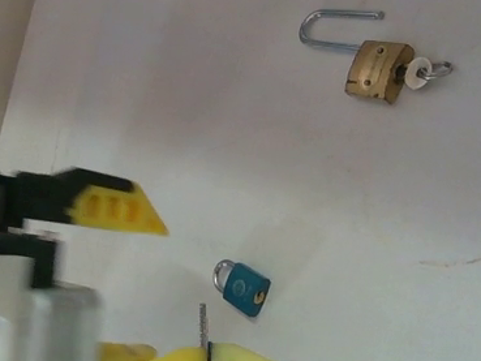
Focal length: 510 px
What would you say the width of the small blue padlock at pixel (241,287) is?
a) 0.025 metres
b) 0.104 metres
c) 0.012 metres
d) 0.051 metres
a
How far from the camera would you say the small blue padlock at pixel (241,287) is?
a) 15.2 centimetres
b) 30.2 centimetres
b
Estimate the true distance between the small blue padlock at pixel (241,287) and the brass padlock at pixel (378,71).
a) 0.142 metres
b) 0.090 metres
a
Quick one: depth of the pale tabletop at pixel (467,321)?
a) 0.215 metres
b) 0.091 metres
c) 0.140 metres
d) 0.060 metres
a
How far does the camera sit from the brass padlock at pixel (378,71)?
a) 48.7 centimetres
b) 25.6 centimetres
b
